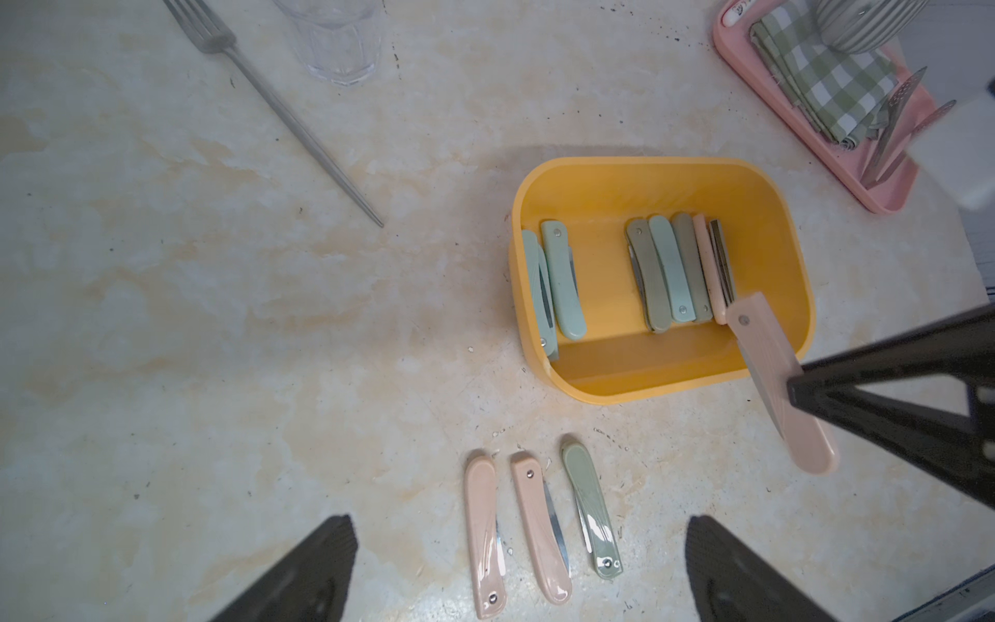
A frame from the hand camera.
Question: To get my fingers lined up with the fork at pixel (202, 24), which way and how far do I move sideways?
Answer: left 8.9 inches

Question: how far is the fork at pixel (202, 24) off the gripper line vertically in the hand cam
Answer: up 6.1 inches

Question: How far should I advance the hand so its fingertips are level with the fork at pixel (202, 24)?
Answer: 10.4 inches

